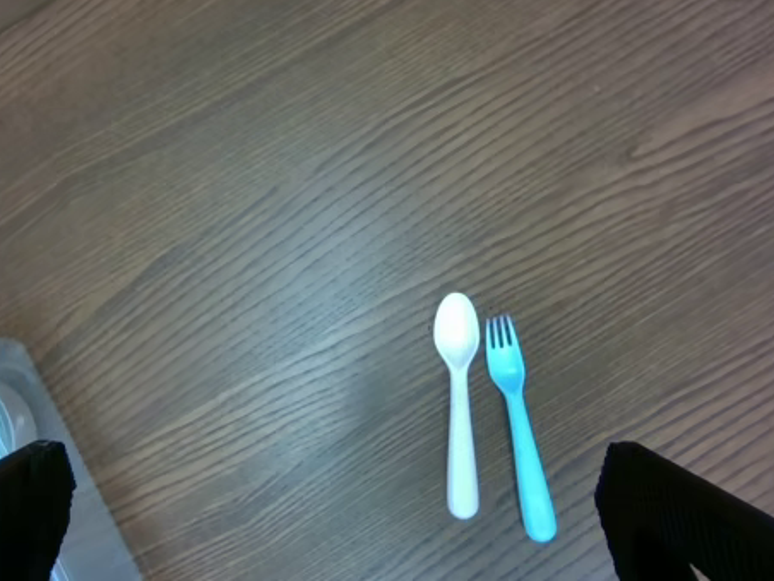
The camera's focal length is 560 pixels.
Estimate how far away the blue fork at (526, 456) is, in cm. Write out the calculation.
True size ~ 15.8 cm
Opposite edges: (494, 317), (546, 541)
Size in pixels = sqrt((546 - 494)**2 + (541 - 317)**2) = 230 px
Depth = focal length * true size / size in pixels = 560 * 15.8 / 230 = 38.5 cm
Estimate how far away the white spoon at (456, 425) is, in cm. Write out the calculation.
True size ~ 15.8 cm
Opposite edges: (456, 293), (456, 516)
Size in pixels = 516 - 293 = 223 px
Depth = focal length * true size / size in pixels = 560 * 15.8 / 223 = 39.7 cm
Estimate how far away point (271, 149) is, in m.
0.45
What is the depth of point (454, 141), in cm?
43.5
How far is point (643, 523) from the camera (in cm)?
8.1
